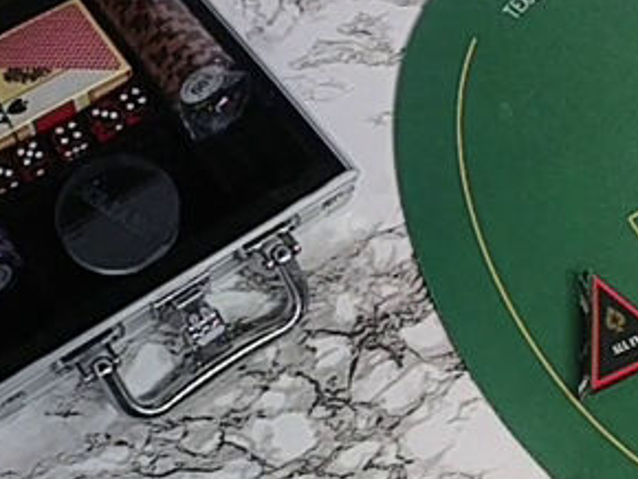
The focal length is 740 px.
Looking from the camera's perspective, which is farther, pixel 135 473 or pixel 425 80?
pixel 425 80

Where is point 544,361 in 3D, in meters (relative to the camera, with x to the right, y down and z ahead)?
(0.113, 0.060, 0.356)

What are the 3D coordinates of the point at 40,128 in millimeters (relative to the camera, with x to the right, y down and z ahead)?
(-141, -58, 358)

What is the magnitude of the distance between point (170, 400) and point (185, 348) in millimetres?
27

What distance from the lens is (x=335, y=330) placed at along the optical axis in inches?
13.82

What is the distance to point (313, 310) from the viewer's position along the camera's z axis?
35.5 cm

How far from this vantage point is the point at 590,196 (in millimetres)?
402

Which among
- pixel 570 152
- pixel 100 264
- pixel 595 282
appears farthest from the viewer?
pixel 570 152

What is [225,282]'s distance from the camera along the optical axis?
353 millimetres

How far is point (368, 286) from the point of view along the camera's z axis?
363 mm

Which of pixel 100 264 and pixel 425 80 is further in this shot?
pixel 425 80

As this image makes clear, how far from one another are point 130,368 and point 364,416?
11.0 cm

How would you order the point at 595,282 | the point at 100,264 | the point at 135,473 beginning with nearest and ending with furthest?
the point at 135,473 < the point at 100,264 < the point at 595,282

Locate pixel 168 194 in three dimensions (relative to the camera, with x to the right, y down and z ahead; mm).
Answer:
(-73, -22, 356)

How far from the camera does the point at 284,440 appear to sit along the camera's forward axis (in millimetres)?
325

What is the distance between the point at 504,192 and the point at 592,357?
0.333 feet

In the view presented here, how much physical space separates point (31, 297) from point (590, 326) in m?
0.274

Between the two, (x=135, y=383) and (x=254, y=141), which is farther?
(x=254, y=141)

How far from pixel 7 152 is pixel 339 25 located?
0.678ft

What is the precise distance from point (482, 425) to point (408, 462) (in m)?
0.041

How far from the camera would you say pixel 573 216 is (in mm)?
395

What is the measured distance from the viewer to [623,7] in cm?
47.8

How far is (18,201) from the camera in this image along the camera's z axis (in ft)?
1.124
